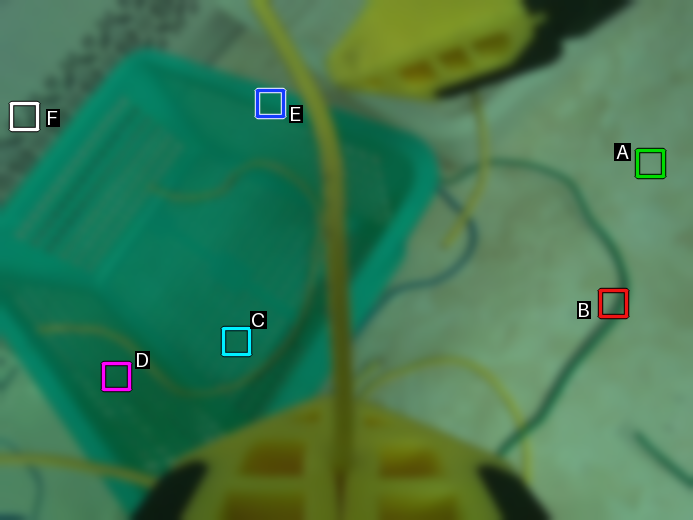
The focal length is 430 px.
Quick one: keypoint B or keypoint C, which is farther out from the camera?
Keypoint C.

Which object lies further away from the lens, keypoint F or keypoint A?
Keypoint F.

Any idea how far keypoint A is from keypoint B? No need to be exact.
11 cm.

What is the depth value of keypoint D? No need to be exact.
32 cm.

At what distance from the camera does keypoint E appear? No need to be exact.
31 cm.

